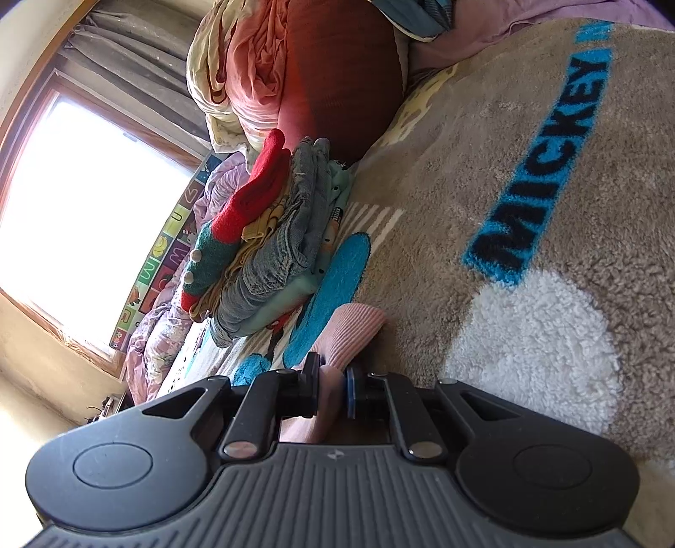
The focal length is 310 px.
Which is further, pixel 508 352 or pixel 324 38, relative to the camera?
pixel 324 38

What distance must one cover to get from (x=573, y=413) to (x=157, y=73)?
2.057 m

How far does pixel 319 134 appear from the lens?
379 millimetres

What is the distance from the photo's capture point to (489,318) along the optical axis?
104 mm

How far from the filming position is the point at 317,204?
28.4cm

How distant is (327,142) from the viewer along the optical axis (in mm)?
344

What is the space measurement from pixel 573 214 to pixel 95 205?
2221mm

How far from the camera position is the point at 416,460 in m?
0.053

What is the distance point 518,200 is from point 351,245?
0.143 metres

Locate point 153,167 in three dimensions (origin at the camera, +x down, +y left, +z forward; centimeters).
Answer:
(-72.2, 110.9, 162.7)

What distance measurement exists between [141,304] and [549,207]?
2033 mm

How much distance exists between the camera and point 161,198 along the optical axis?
168.4 centimetres

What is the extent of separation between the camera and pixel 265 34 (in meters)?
0.358

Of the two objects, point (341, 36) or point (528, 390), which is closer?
point (528, 390)

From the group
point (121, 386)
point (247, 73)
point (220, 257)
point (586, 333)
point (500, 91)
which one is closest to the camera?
point (586, 333)

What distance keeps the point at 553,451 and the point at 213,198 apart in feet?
5.286

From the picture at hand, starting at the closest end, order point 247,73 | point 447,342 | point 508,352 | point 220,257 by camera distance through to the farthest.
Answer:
point 508,352 → point 447,342 → point 220,257 → point 247,73

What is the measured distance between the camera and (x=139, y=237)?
1686 mm

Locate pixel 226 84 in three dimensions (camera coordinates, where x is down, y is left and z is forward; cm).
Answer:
(-32.3, 17.1, 41.1)

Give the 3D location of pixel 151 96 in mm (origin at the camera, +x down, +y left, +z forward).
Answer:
(-1071, 1035, 1335)

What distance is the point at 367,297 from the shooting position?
18.1 cm

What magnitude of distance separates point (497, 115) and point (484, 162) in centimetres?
4.8

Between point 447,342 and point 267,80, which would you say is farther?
point 267,80
